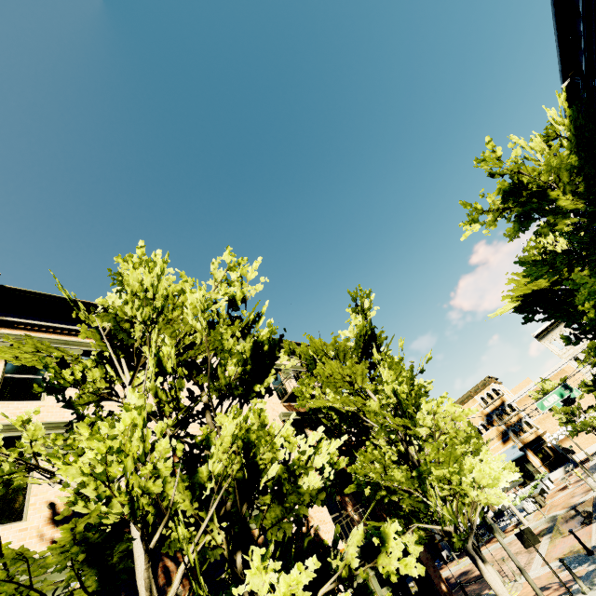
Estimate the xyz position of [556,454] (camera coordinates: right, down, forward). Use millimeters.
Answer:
(31354, 19039, 36156)

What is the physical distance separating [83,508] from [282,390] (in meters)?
11.6

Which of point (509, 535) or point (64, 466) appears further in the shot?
point (509, 535)

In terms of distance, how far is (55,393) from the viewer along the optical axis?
585 cm

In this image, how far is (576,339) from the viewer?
23.8m

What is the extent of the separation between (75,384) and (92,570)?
3935 millimetres

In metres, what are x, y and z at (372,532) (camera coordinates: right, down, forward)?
(1.17, 3.69, 4.70)

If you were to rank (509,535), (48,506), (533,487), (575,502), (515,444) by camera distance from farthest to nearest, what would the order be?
(515,444) → (533,487) → (509,535) → (575,502) → (48,506)

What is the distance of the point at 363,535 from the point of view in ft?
15.3

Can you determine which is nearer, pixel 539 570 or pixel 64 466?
pixel 64 466

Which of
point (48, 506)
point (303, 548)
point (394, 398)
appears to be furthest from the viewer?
point (394, 398)

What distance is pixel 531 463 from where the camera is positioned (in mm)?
37500

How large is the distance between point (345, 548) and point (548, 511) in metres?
27.6

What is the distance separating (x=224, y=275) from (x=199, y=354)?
233cm

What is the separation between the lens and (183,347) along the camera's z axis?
23.5 ft

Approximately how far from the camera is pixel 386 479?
8.76 meters

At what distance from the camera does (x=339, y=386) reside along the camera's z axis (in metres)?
12.1

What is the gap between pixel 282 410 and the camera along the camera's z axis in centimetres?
1414

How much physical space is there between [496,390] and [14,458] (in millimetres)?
50318

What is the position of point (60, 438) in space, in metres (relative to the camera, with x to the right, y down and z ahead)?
(-4.53, 2.67, 5.68)

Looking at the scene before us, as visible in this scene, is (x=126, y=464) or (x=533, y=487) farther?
(x=533, y=487)

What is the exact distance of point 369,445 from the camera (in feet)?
34.0

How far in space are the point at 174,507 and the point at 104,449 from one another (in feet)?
7.86
